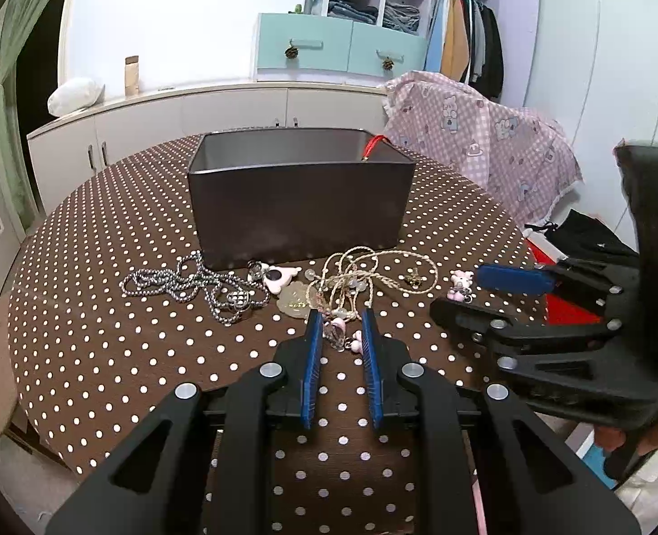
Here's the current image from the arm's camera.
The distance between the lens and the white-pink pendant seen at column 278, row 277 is 16.2 centimetres.
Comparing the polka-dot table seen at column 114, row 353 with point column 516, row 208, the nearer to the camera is the polka-dot table seen at column 114, row 353.
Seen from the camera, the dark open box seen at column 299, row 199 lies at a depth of 15.5 centimetres.
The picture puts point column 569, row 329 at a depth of 8.1 centimetres.
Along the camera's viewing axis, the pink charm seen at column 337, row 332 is 14.4 centimetres out.
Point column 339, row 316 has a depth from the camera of 14.9 centimetres.
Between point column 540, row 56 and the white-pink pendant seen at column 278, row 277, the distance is 160.5 centimetres.
